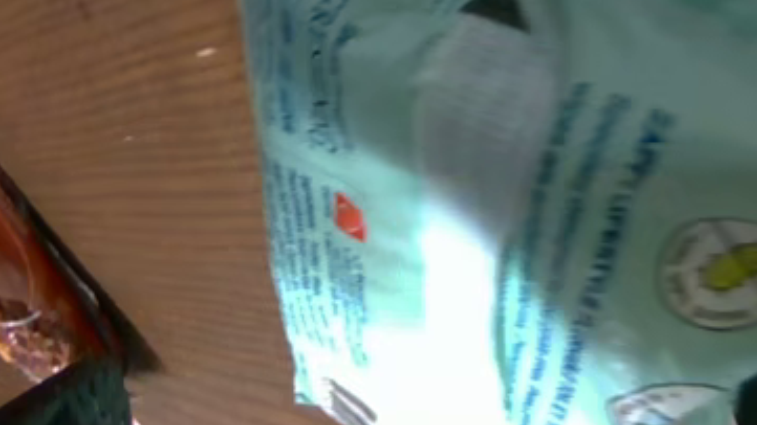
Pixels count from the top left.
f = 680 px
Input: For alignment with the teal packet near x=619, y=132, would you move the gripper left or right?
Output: right
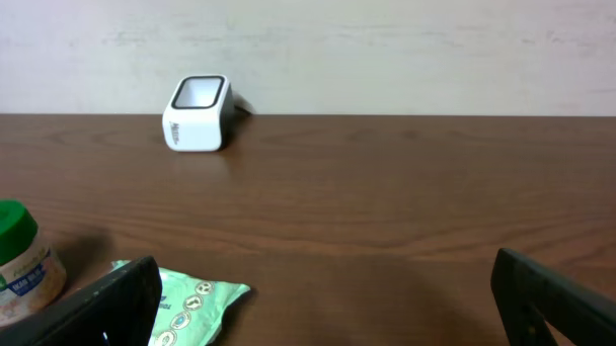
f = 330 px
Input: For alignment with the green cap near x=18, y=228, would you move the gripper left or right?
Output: left
